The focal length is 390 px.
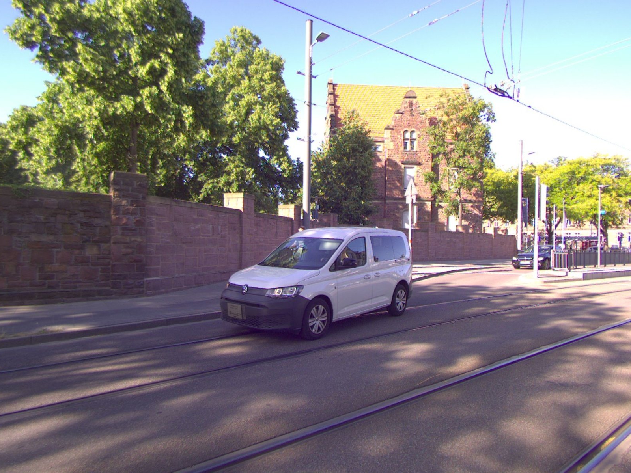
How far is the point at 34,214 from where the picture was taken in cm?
793

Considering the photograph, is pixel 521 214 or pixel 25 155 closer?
pixel 25 155

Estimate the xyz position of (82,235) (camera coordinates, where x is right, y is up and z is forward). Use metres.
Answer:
(-5.07, 0.02, 8.38)

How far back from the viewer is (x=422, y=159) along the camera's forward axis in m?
43.8

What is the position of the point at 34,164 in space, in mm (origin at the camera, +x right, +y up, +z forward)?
(-10358, 2539, 14184)

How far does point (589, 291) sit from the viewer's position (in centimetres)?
1200

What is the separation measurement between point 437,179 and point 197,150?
79.7 feet

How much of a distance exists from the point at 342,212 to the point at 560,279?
1297 cm

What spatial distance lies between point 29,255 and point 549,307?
11.4m

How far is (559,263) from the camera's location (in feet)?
58.9

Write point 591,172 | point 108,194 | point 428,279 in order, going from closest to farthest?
point 108,194 → point 428,279 → point 591,172

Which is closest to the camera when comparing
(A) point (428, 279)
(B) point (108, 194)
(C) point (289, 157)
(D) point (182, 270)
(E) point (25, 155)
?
(B) point (108, 194)

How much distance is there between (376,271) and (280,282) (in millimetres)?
2040

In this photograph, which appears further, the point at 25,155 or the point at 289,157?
the point at 289,157

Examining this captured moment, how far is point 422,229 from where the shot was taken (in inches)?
1076

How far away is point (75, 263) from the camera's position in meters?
8.33

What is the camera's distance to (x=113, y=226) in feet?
28.5

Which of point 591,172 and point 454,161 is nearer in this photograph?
point 454,161

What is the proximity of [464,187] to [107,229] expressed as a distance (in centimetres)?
4232

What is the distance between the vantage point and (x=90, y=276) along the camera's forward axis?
8504 millimetres

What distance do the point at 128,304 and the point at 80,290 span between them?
1364 millimetres

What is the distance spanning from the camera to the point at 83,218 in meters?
8.45

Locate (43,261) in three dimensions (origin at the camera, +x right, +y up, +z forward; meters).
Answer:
(-5.68, -0.51, 8.03)
